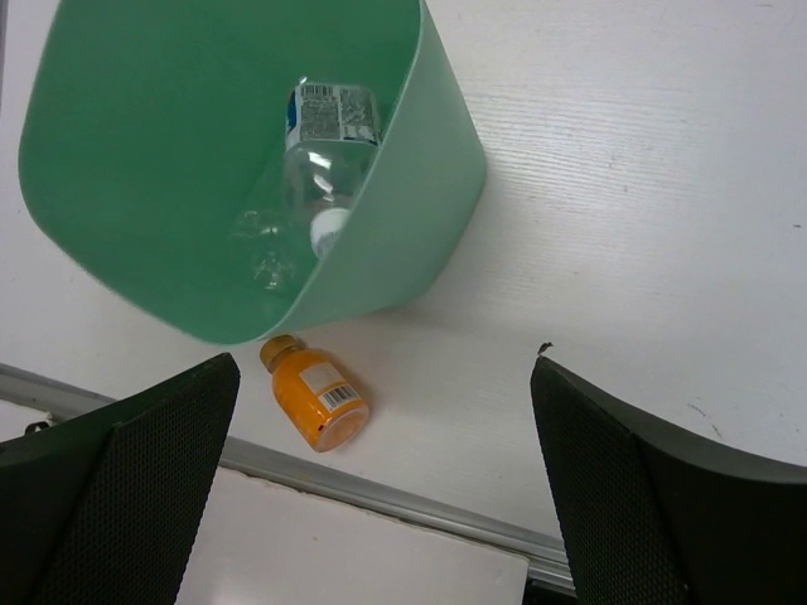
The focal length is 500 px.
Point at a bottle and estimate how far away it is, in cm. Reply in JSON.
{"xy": [315, 396], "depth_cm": 43.6}
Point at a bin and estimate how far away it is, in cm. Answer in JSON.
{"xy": [153, 141], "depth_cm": 33.8}
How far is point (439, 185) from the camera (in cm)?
31.3
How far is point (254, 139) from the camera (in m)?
0.416
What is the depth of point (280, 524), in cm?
52.6
